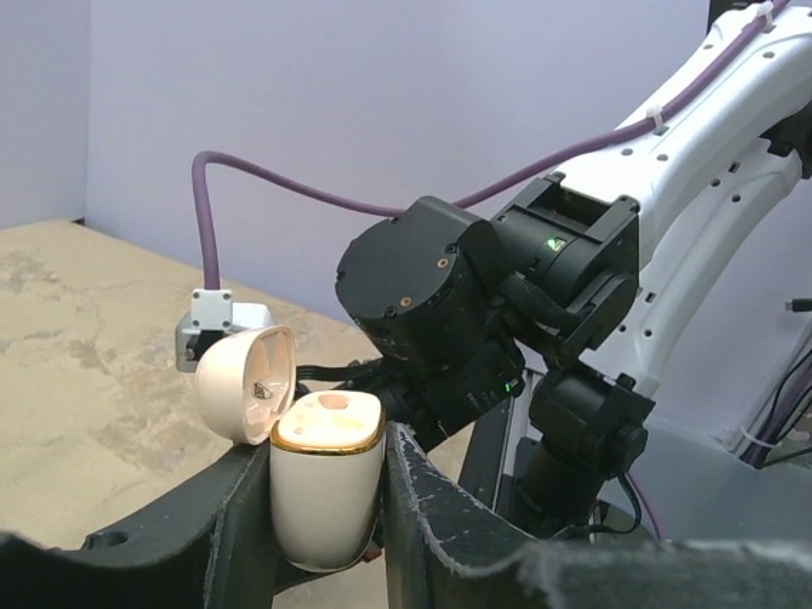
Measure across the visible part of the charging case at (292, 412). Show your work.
Actual span: about 4.9 cm
Edge pixels: (245, 332), (369, 541)
Span in the image = sqrt((369 - 245)^2 + (541 - 332)^2) = 243 px
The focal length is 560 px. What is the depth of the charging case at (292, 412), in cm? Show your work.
Distance = focal length * actual span / span in the image = 560 * 4.9 / 243 = 11.3 cm
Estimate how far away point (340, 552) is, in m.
0.109
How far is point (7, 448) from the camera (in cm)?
42.1
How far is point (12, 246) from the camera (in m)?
0.734
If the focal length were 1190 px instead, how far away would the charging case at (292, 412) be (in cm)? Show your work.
Distance = focal length * actual span / span in the image = 1190 * 4.9 / 243 = 24.0 cm
